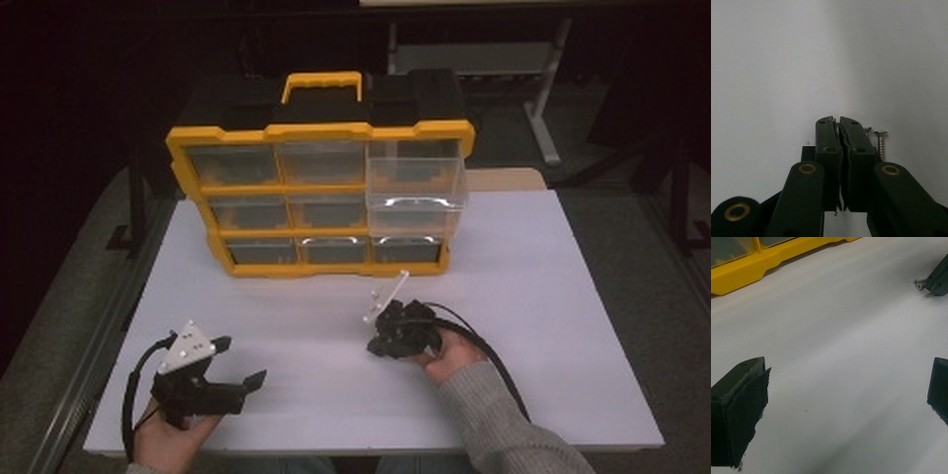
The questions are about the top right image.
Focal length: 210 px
- what is distance of the screw @ (881, 143) to the camera
Answer in cm. Round it.
= 11
- what is distance of pixel (802, 102) to the camera
Answer in cm. Round it.
= 12
- what is distance of pixel (728, 98) to the camera
Answer in cm. Round it.
= 12
- what is distance of pixel (795, 31) to the camera
Answer in cm. Round it.
= 13
- what is distance of pixel (801, 113) to the camera
Answer in cm. Round it.
= 12
- what is distance of pixel (900, 65) to the camera
Answer in cm. Round it.
= 13
- Depth of pixel (817, 137) from the viewer in cm? Round it.
= 9
- How far is pixel (717, 138) from me, looking through this camera in cm? Round it.
= 11
